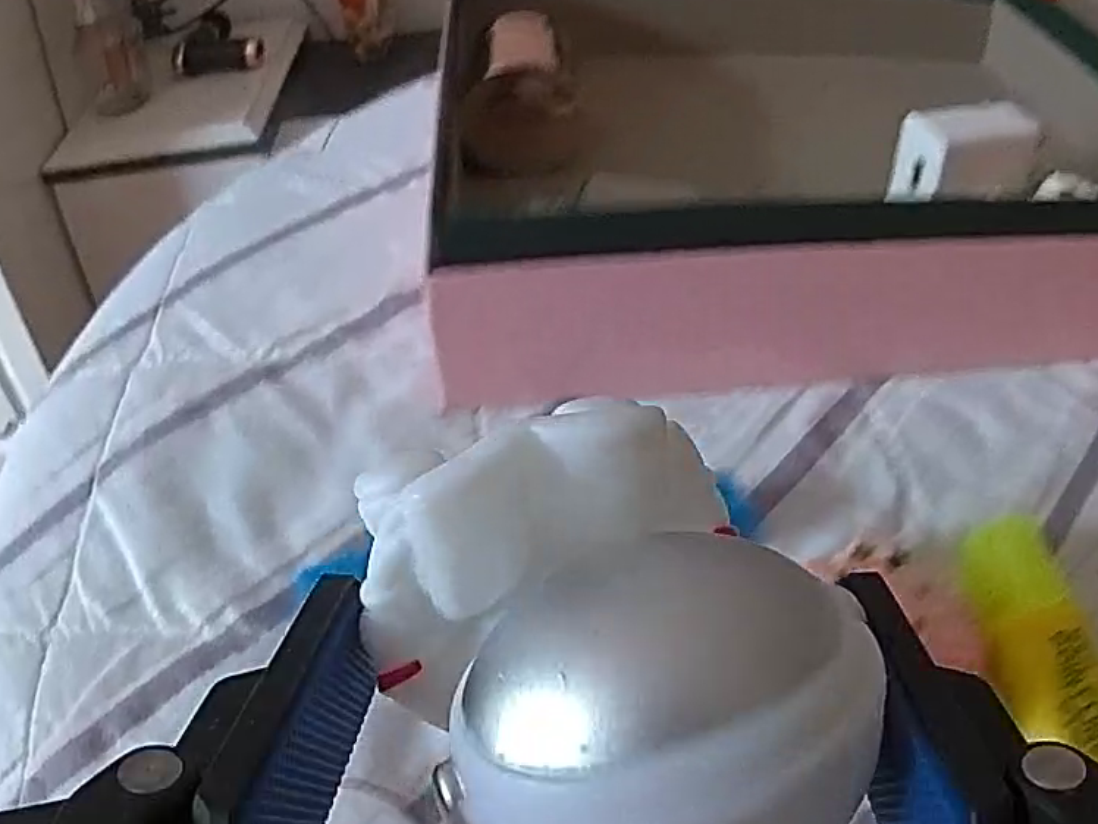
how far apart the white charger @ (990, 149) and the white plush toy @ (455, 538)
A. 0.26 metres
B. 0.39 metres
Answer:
A.
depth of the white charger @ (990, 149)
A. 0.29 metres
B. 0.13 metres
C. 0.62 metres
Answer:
A.
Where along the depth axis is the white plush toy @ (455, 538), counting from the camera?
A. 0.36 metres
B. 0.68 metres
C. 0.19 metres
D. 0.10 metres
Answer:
D.
